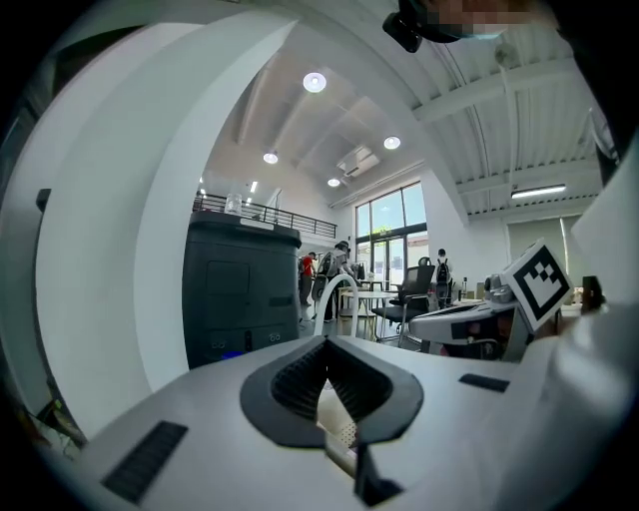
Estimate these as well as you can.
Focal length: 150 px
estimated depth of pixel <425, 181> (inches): 154
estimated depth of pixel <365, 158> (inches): 185
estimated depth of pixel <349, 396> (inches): 3
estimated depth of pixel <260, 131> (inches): 152
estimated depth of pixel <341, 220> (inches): 278
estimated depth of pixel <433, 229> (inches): 149
